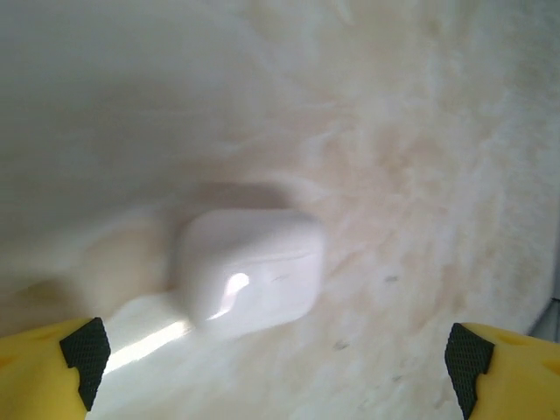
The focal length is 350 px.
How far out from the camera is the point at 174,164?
112 mm

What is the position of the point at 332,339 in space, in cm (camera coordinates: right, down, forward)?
(3.1, 6.7, 18.0)

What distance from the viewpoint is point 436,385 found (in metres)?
0.278

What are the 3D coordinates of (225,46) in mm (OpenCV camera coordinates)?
(-17, -57, 118)

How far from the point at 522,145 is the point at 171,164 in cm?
35.9

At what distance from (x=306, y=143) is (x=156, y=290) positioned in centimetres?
8.4

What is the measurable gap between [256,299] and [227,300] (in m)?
0.012

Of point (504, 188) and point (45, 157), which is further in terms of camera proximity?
point (504, 188)

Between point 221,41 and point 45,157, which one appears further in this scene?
point 221,41

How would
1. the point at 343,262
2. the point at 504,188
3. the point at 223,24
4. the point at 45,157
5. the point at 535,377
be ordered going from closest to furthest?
the point at 535,377
the point at 45,157
the point at 223,24
the point at 343,262
the point at 504,188

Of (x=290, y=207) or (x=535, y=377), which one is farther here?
(x=290, y=207)

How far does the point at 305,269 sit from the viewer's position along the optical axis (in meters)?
0.132

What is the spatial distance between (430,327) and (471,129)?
0.151 metres

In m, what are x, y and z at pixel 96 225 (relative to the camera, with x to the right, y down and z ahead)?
(-0.052, 0.004, 0.100)

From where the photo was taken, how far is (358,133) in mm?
170

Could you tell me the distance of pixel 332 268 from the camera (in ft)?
0.563

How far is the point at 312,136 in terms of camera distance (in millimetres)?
151

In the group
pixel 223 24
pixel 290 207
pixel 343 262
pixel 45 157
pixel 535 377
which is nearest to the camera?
pixel 535 377

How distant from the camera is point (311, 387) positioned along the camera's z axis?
0.174 meters

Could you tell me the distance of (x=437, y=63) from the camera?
21.0 cm

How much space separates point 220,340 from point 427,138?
0.563 feet

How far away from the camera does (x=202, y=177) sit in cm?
11.9

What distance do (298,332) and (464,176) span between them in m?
0.182
